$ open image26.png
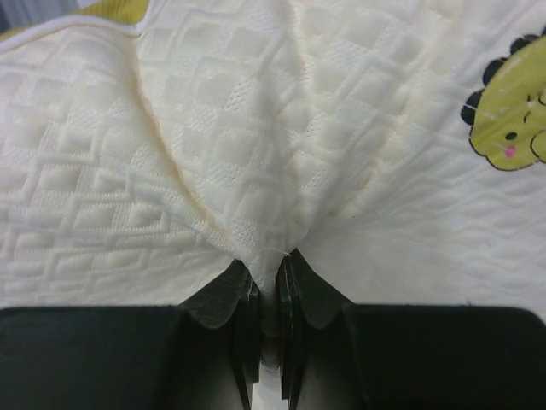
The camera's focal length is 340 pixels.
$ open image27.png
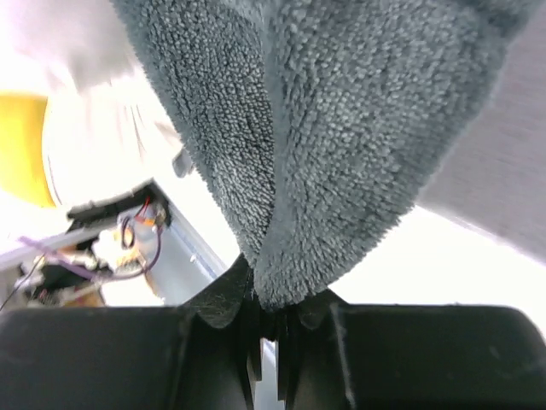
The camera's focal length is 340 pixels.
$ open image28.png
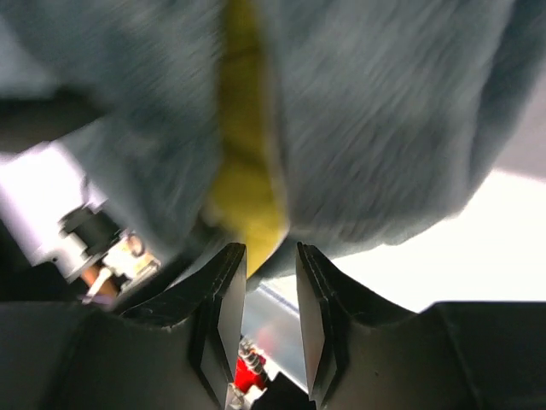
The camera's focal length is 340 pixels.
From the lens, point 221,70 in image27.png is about 94mm away.
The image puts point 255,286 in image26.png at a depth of 96mm.
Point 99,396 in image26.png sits 28mm from the camera.
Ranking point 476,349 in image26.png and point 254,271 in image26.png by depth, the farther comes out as point 254,271 in image26.png.
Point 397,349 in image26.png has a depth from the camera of 31mm.
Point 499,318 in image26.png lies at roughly 33mm from the camera.
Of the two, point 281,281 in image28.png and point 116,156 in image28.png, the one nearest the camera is point 116,156 in image28.png.
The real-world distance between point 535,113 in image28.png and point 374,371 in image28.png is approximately 106mm.
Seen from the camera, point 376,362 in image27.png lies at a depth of 30mm.
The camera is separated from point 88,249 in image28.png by 537mm.
